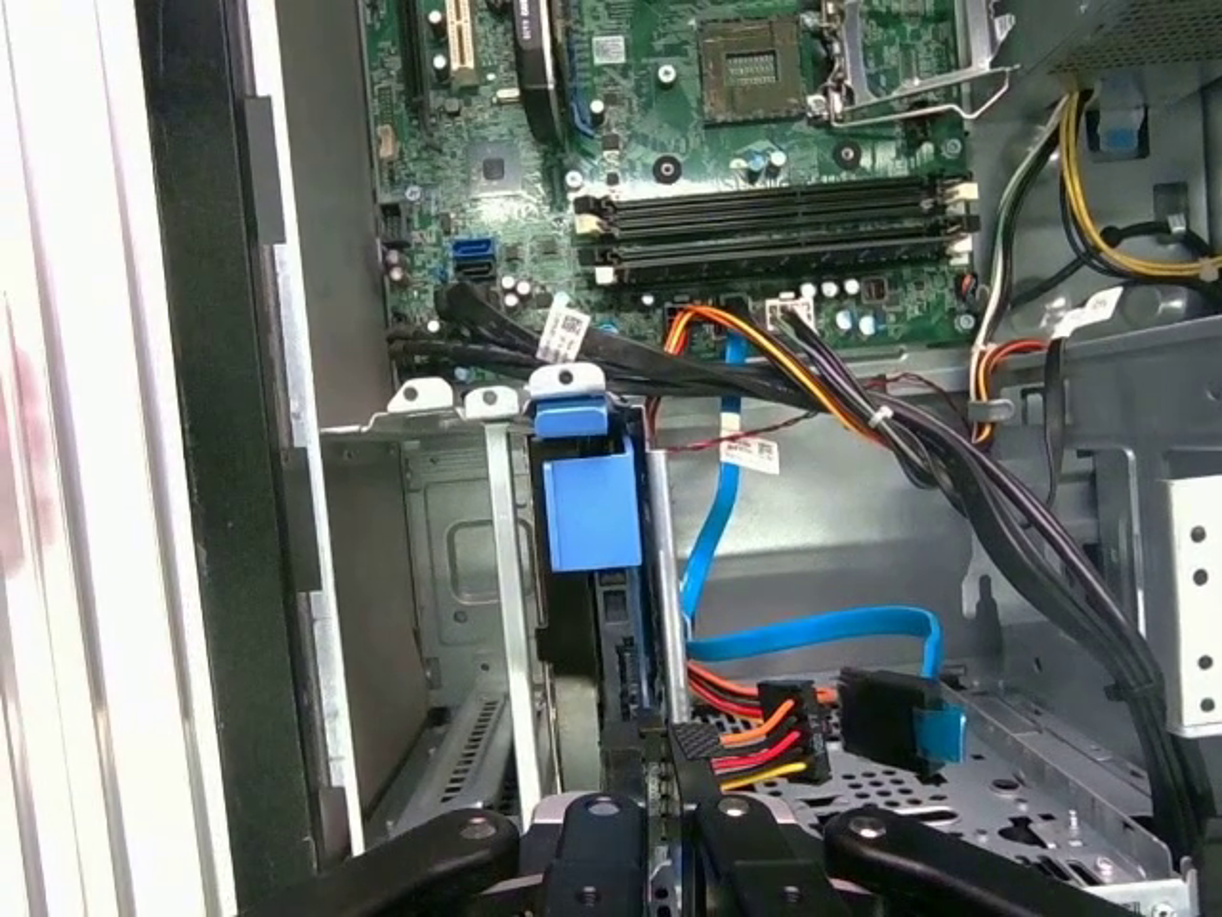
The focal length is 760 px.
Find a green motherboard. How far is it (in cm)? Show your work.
Pixel: (684, 109)
Endpoints: (377, 173), (965, 173)
Span in the image = 965 - 377 = 588 px
Actual span ≈ 24.3 cm
Distance = focal length · actual span / span in the image = 760 · 24.3 / 588 = 31.4 cm
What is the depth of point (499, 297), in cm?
30.6
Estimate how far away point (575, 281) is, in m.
0.314
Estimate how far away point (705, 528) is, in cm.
26.8
